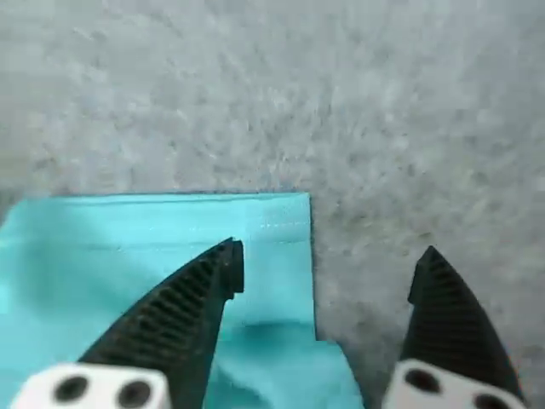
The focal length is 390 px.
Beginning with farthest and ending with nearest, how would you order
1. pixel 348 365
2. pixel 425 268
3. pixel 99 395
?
pixel 348 365 > pixel 425 268 > pixel 99 395

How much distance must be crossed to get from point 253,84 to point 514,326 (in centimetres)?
13.7

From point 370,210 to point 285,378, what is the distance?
7.0 centimetres

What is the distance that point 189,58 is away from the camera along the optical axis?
137mm

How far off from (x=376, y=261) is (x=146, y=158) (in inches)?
3.73

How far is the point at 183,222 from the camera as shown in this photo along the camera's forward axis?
0.477ft

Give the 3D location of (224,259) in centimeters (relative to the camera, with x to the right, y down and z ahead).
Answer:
(-1.3, 1.8, 11.8)

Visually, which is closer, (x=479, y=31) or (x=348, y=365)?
(x=479, y=31)

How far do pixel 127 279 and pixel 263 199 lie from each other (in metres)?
0.06

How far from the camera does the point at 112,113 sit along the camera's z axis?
5.59 inches

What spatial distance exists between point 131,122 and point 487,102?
5.03 inches

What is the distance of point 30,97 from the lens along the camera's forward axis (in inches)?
5.63

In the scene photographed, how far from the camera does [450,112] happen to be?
0.14 m

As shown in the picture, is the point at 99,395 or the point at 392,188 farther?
the point at 392,188

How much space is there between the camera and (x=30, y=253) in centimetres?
14.8

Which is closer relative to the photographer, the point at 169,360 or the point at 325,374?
the point at 169,360

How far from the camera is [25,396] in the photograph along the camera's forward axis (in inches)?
2.82

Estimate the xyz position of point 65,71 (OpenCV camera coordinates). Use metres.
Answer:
(-0.073, -0.047, 0.141)

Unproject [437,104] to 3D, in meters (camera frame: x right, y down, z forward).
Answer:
(0.060, -0.034, 0.137)

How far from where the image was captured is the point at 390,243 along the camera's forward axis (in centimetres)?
14.6

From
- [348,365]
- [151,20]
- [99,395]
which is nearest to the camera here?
[99,395]

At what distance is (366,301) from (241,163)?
72mm

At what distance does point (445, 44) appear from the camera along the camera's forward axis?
13.4 cm
